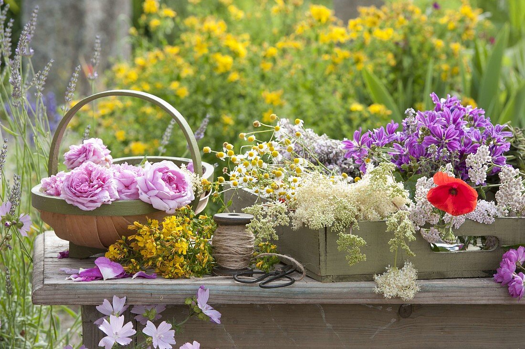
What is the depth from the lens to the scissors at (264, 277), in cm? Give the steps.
Edges: (232, 278), (296, 270)
True size parallel to the image plane ≈ 10.6 cm
Apparent size = √((296 − 232)² + (278 − 270)²) = 64 px
Focal length ≈ 1420 px
Depth = focal length × true size ÷ apparent size = 1420 × 10.6 ÷ 64 = 235.2 cm
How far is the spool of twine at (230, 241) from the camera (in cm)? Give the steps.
Edges: (233, 212), (233, 270)
True size parallel to the image plane ≈ 9.4 cm
Apparent size = 270 − 212 = 58 px
Depth = focal length × true size ÷ apparent size = 1420 × 9.4 ÷ 58 = 230.1 cm
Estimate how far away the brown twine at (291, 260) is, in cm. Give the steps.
Edges: (259, 253), (303, 279)
True size parallel to the image plane ≈ 8.2 cm
Apparent size = √((303 − 259)² + (279 − 253)²) = 51 px
Depth = focal length × true size ÷ apparent size = 1420 × 8.2 ÷ 51 = 228.3 cm
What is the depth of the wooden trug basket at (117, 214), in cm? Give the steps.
Edges: (31, 205), (195, 136)
True size parallel to the image plane ≈ 29.5 cm
Apparent size = √((195 − 31)² + (205 − 136)²) = 178 px
Depth = focal length × true size ÷ apparent size = 1420 × 29.5 ÷ 178 = 235.3 cm
